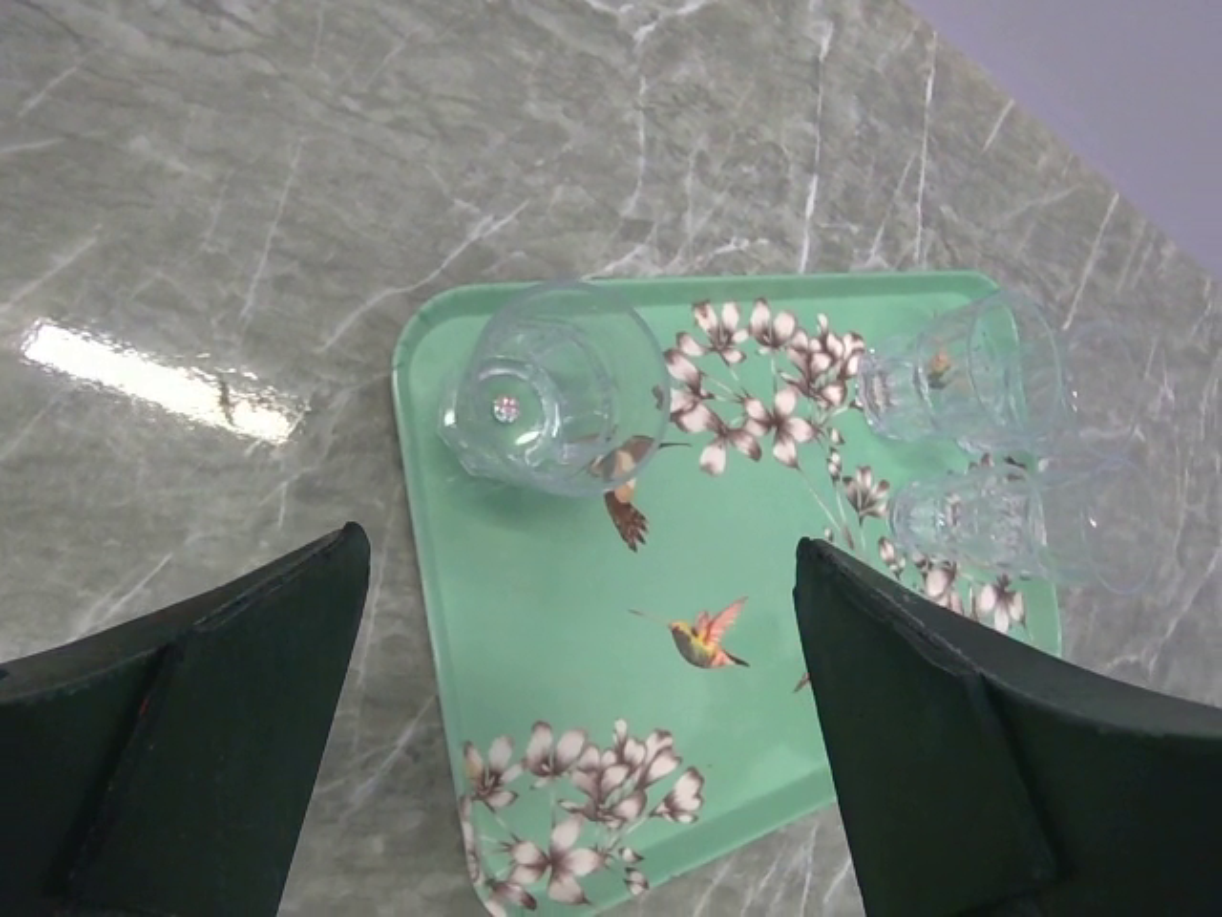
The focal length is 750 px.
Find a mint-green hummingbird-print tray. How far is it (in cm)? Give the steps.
Location: (613, 763)
Edge pixels: (690, 277), (775, 828)
Size in the image = √((775 - 690)² + (828 - 277)²) = 558 px
Actual size ≈ 31.1 cm
Distance from the camera = focal length × actual size / size in the image = 750 × 31.1 / 558 = 41.8 cm
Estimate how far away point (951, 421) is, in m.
0.483
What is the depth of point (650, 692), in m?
0.396
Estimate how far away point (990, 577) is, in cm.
53.0
